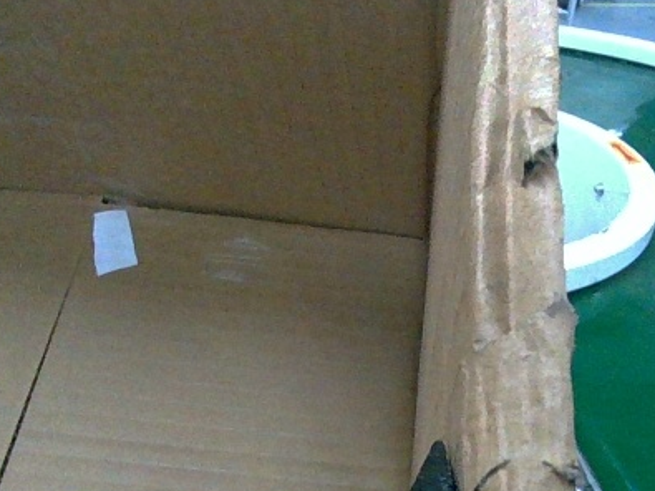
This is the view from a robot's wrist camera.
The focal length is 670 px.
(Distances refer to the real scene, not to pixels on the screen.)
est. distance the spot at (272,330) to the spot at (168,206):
0.079 metres
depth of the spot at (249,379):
0.274 metres
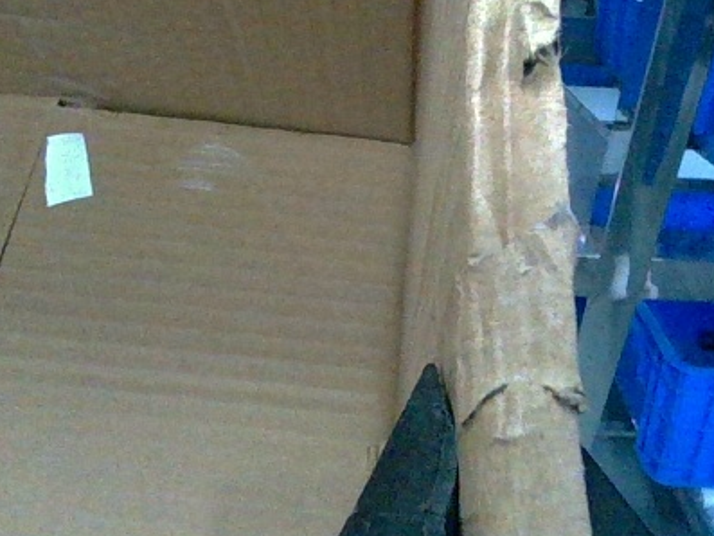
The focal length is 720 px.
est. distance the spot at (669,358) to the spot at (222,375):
0.597 metres
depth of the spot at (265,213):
0.282 metres
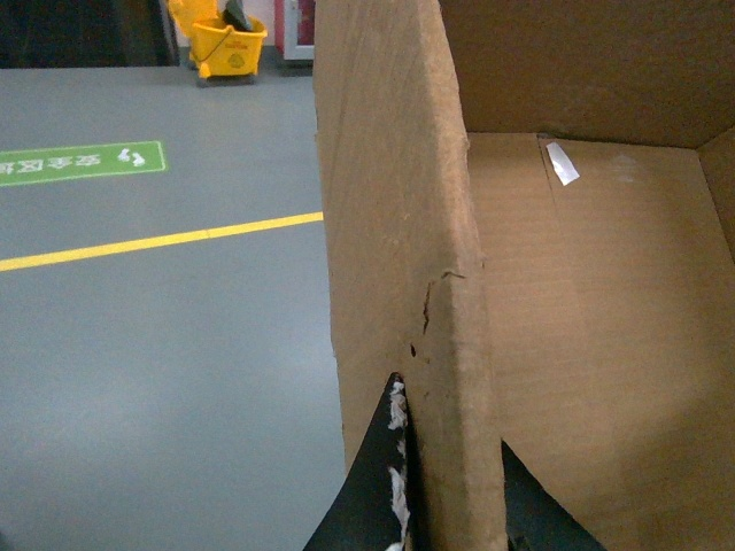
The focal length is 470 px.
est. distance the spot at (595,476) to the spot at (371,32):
0.256 metres
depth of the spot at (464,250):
0.068 metres
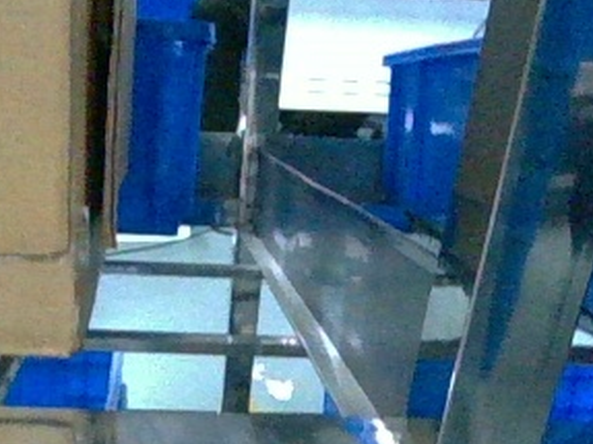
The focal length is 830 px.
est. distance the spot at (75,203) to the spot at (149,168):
0.405 metres
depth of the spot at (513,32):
0.270 metres
